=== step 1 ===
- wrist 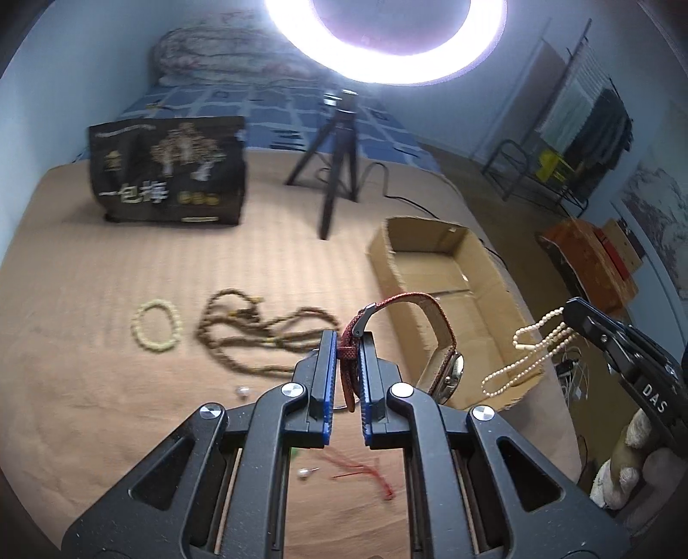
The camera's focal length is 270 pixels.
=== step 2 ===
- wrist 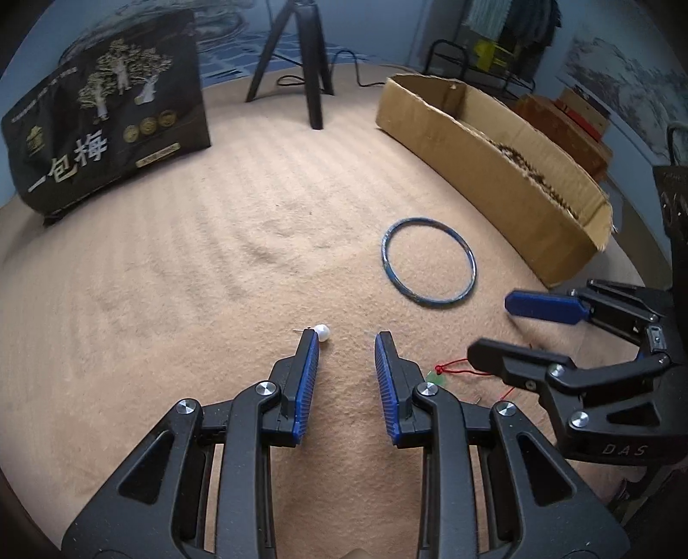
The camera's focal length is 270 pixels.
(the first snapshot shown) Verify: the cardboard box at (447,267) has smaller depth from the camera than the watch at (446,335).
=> No.
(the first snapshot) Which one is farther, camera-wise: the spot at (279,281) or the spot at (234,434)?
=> The spot at (279,281).
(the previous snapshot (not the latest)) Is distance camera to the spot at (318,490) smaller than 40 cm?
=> Yes.
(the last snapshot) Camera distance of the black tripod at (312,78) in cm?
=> 23.1 cm.
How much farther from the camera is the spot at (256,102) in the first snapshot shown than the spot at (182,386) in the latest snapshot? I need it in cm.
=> 55.3 cm.
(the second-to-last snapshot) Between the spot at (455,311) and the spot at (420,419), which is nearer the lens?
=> The spot at (420,419).
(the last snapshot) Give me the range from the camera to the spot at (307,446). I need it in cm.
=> 10.4 cm.
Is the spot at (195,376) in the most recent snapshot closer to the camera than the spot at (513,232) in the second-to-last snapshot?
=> Yes.
